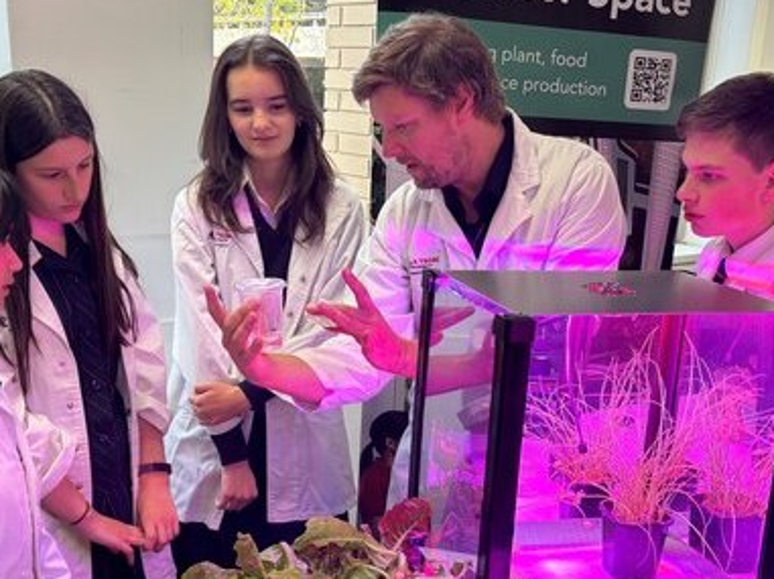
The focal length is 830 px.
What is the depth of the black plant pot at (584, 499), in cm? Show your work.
Edges: (564, 500), (603, 500)
Actual size ≈ 5.4 cm
Apparent size = 603 - 564 = 39 px
Depth = focal length · actual size / apparent size = 830 · 5.4 / 39 = 114.9 cm
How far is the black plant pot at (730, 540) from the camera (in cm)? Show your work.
Edges: (733, 517), (733, 574)
Actual size ≈ 7.9 cm
Apparent size = 574 - 517 = 57 px
Depth = focal length · actual size / apparent size = 830 · 7.9 / 57 = 115.0 cm
